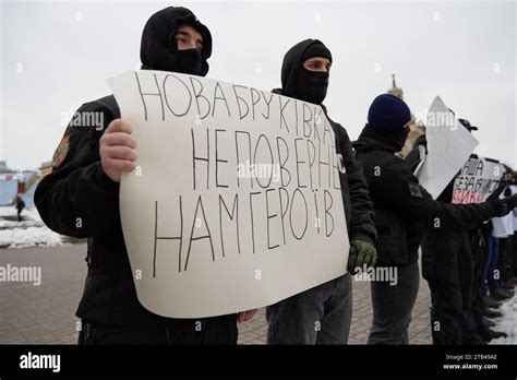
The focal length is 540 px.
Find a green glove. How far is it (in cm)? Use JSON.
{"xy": [361, 256], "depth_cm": 185.5}
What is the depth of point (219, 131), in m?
1.52
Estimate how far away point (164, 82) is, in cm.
145.9
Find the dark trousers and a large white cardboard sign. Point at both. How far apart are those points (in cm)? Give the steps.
Dark trousers: pixel (164, 332), depth ≈ 141.0 cm
Large white cardboard sign: pixel (226, 196), depth ≈ 150.9 cm
Offset in the image plane ≈ 38.9 cm
Depth offset = 150.9 - 141.0 = 9.9 cm
Distance = sqrt(offset in the image plane^2 + depth offset^2) = sqrt(38.9^2 + 9.9^2) = 40.1 cm
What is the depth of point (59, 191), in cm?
132.0
